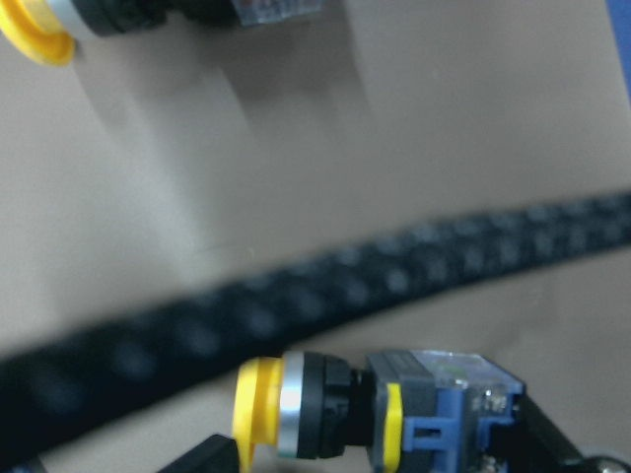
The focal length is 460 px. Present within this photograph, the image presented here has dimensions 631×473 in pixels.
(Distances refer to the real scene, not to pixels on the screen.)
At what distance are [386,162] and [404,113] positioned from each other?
0.053 ft

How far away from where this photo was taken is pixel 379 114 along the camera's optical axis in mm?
145

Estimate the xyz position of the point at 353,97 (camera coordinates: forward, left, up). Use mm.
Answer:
(144, -11, 44)

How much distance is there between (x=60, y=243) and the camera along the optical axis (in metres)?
0.148

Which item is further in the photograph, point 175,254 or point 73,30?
point 175,254

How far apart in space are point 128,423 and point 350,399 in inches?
3.17

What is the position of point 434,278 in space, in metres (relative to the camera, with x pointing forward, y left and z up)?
(0.153, -0.039, -0.013)

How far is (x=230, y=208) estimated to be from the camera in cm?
14.8

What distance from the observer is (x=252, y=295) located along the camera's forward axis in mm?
152

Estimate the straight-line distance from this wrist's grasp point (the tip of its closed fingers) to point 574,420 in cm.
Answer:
8.0

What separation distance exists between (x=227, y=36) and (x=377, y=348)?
0.366ft

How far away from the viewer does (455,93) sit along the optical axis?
0.145 meters

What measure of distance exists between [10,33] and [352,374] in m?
0.128

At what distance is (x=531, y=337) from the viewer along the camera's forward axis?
15.8cm

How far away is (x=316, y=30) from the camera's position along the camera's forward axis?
0.461 ft

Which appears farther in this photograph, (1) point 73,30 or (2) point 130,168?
(2) point 130,168

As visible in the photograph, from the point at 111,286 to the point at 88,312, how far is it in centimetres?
1.2

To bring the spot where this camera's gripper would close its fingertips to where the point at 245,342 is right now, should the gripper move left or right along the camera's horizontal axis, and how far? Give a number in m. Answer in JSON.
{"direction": "left", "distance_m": 0.037}

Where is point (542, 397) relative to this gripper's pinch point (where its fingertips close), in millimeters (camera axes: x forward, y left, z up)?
(2, -67, 1)

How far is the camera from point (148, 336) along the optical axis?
0.492 feet

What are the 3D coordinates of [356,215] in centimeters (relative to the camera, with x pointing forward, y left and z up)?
(15.0, -1.2, 0.8)

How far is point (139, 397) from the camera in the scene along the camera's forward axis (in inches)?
5.81

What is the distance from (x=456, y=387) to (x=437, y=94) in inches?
3.49

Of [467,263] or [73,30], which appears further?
[467,263]
